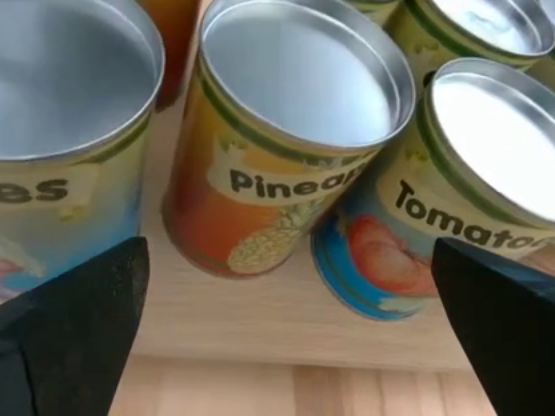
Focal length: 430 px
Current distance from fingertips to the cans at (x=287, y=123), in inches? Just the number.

1.3

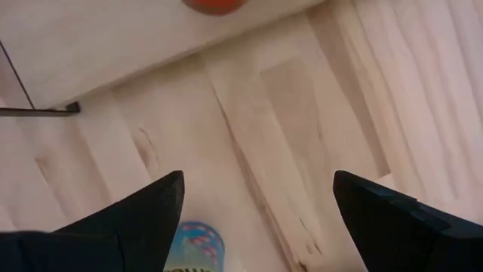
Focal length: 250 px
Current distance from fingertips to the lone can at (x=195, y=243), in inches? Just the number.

4.3

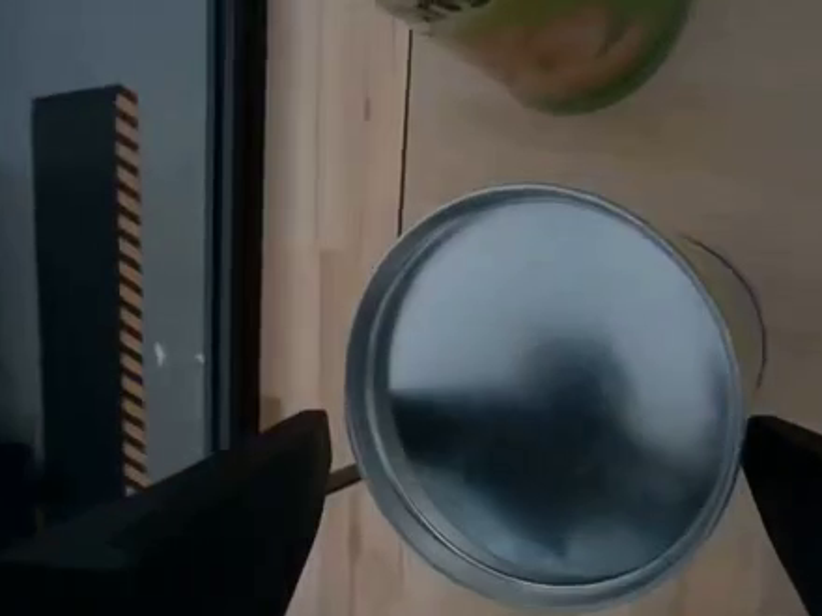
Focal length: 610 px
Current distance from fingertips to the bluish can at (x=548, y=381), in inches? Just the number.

0.5

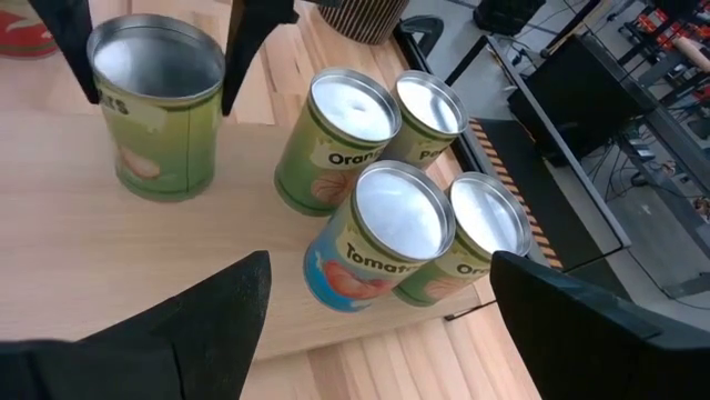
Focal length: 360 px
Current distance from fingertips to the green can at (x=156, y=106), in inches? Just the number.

6.0

